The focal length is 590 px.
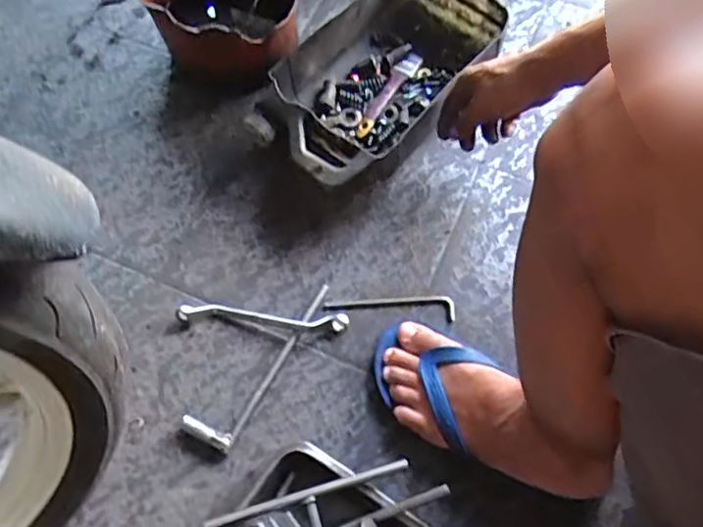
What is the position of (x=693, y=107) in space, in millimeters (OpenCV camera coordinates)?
(129, -59, 222)

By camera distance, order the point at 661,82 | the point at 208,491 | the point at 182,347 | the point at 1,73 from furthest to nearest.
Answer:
the point at 1,73
the point at 182,347
the point at 208,491
the point at 661,82

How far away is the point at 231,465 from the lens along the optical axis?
613mm

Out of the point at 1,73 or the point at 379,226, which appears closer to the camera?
the point at 379,226

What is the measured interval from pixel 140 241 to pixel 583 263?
0.581 metres

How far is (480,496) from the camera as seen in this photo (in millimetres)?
607

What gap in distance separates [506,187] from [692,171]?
504 mm

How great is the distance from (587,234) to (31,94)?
2.628ft

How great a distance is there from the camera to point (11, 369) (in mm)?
390

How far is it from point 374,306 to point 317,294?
0.067 metres

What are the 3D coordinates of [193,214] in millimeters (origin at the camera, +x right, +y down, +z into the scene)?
(-194, -61, 726)

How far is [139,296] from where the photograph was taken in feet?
2.253

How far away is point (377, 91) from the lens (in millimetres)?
768

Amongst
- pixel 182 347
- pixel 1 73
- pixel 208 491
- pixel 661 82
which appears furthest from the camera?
pixel 1 73

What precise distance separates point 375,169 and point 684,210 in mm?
447

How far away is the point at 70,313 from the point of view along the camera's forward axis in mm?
378

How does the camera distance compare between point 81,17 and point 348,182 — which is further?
point 81,17

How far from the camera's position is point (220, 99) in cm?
77.1

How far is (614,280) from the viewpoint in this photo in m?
0.249

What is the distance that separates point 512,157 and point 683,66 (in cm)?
52.3

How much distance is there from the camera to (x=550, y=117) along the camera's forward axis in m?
0.768

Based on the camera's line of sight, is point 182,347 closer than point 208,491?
No

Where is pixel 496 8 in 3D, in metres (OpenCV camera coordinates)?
(0.180, -0.317, 0.730)
